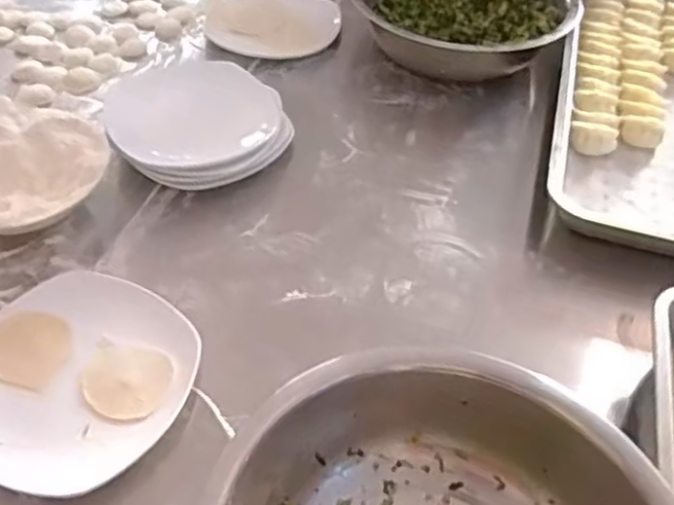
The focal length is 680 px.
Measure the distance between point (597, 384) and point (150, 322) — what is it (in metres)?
0.387

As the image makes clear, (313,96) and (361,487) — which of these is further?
(313,96)

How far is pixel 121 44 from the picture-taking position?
0.876 m

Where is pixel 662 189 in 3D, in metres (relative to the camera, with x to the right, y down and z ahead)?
(0.344, -0.069, 0.747)

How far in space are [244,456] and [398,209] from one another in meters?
0.346

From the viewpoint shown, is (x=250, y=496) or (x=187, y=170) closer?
(x=250, y=496)

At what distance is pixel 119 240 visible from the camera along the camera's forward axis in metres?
0.655

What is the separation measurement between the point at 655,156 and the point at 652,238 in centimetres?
16.5

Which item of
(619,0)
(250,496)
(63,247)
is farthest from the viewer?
(619,0)

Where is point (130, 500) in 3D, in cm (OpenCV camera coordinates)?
(-14.9, 17.7, 49.4)

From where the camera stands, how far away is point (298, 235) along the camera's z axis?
672 millimetres

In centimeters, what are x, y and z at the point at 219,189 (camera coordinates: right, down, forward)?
(-12.4, -6.7, 70.7)

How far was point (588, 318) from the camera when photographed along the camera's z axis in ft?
2.096

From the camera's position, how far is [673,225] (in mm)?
715

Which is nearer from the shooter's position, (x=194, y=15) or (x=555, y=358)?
(x=555, y=358)

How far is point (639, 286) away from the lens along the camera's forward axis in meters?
0.689

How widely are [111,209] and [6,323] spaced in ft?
0.566

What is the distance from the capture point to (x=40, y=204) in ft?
2.008

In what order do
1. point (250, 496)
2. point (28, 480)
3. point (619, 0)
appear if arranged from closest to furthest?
1. point (250, 496)
2. point (28, 480)
3. point (619, 0)

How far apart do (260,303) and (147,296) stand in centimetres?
10.1

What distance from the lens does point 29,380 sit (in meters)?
0.533

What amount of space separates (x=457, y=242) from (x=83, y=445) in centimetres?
38.4

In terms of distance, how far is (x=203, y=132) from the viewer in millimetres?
703
